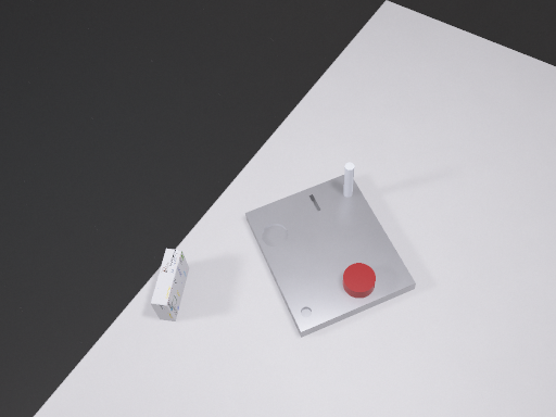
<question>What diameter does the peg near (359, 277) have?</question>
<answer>4.0 cm</answer>
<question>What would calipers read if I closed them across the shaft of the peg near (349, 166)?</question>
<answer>1.2 cm</answer>
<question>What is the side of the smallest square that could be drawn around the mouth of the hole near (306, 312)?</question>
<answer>1.4 cm</answer>
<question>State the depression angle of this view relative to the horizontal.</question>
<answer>58°</answer>
